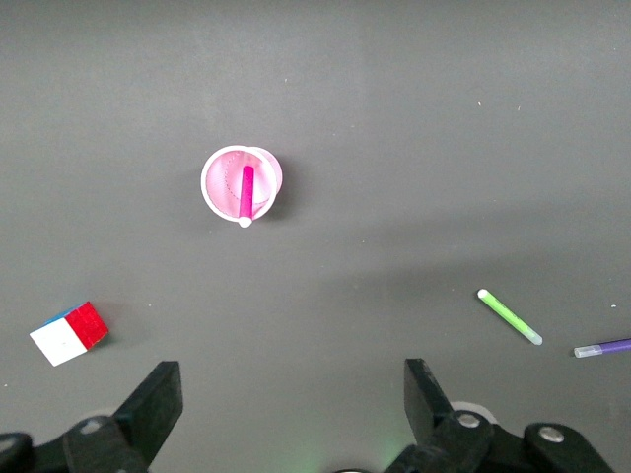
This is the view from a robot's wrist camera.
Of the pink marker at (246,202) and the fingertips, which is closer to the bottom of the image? The fingertips.
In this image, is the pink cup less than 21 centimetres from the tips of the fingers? No.
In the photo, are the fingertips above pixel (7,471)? Yes.
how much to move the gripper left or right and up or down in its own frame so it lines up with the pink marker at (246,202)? Left by 7.6 centimetres, up by 8.2 centimetres.
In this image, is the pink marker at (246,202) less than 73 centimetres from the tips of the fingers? Yes.
